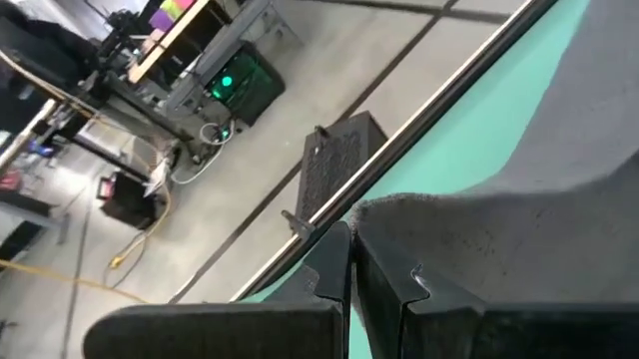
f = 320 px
(1) How far back from the lens is the spot at (110, 279)?
Solution: approximately 3.06 metres
(2) need distance the spot at (132, 54) to the spot at (110, 279)
Solution: approximately 2.09 metres
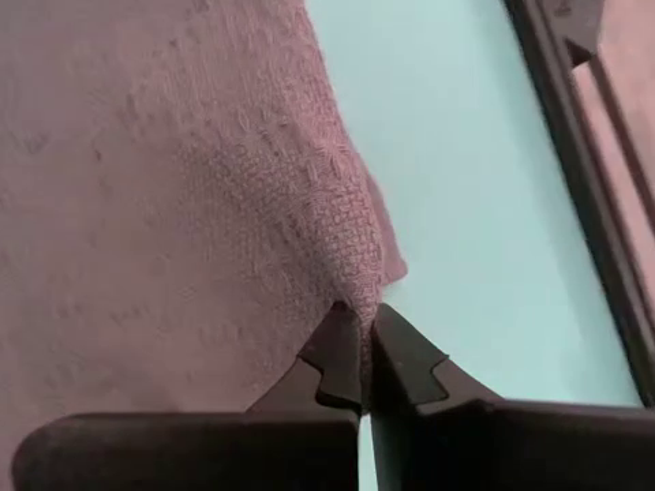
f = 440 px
(3) How far back from the lens is the spot at (534, 172)?
Solution: approximately 0.33 metres
(4) need distance the spot at (520, 377) to the spot at (341, 382)
Solution: approximately 0.27 metres
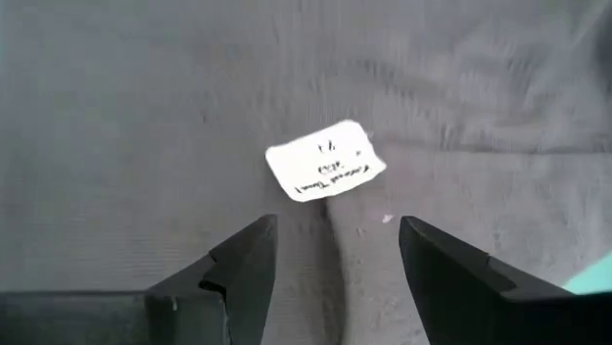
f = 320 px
(5) How far back from the lens is the spot at (3, 61)?
Solution: approximately 0.15 metres
(6) need distance the spot at (278, 54) to the spot at (70, 236)
Solution: approximately 0.15 metres
